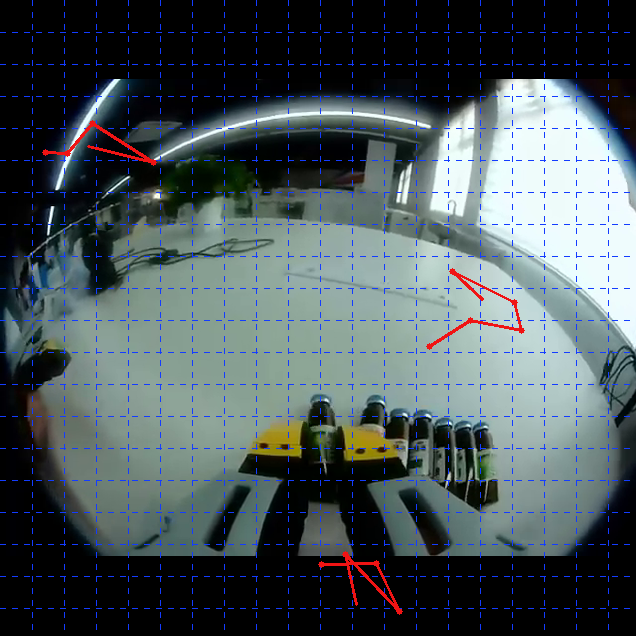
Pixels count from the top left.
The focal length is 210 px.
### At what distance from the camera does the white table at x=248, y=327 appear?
21.7 cm

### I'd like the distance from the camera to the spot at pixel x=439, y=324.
25.4 cm

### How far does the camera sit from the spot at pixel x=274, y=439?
8.2 cm

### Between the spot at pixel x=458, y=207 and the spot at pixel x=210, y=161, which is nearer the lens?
The spot at pixel x=210, y=161

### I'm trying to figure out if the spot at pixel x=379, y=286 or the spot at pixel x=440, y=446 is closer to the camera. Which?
The spot at pixel x=440, y=446

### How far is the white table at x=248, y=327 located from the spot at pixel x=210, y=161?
61.4 cm

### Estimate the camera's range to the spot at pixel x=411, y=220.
216.0 cm

